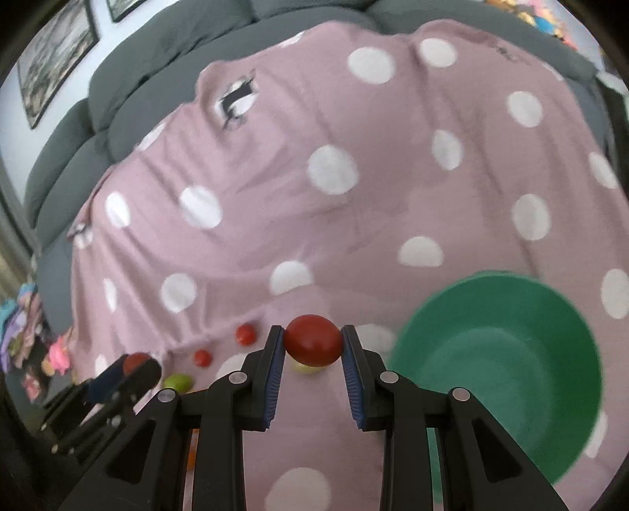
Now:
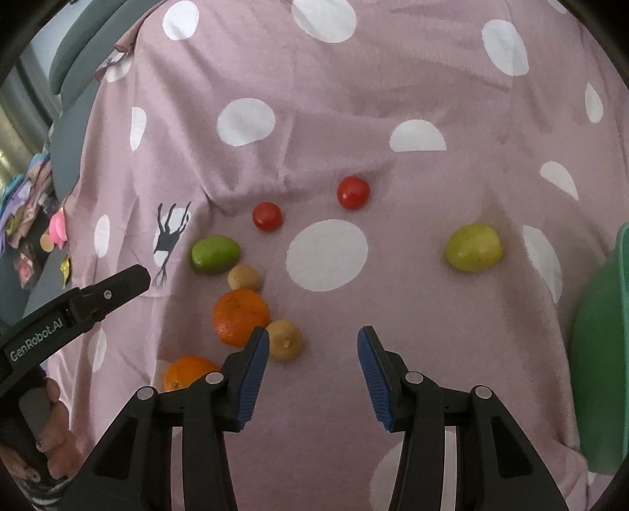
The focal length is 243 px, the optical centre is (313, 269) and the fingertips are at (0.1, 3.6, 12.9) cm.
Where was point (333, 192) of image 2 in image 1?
[235, 336]
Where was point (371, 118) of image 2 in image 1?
[255, 270]
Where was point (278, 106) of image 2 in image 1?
[195, 277]
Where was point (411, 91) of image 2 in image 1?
[273, 244]
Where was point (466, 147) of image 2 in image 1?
[325, 270]
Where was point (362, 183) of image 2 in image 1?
[249, 328]
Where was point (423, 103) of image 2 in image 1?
[287, 247]
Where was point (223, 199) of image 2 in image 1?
[176, 349]
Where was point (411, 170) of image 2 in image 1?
[283, 307]
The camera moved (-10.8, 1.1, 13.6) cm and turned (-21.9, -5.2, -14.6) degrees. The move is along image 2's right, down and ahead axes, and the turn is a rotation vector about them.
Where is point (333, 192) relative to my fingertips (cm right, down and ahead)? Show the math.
Match in image 1: (235, 336)
Lens distortion: too large to triangulate
Depth by eye ≈ 22.6 cm
Right of the camera ≈ 1.9 cm
Down from the camera ≈ -7.4 cm
From the fingertips = (right, down, depth) − fingertips = (1.9, -7.4, 22.6) − (0.1, 3.6, 12.9) = (1.8, -11.0, 9.7) cm
If I closed now, would that point be between the fingertips? no
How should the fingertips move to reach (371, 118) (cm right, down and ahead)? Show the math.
Match in image 1: (255, 270)
Lens distortion: too large to triangulate
Depth by eye ≈ 23.7 cm
Right of the camera ≈ 6.7 cm
Down from the camera ≈ -17.6 cm
From the fingertips = (right, down, depth) − fingertips = (6.7, -17.6, 23.7) − (0.1, 3.6, 12.9) = (6.6, -21.2, 10.8) cm
If I closed now, would that point be between the fingertips? no
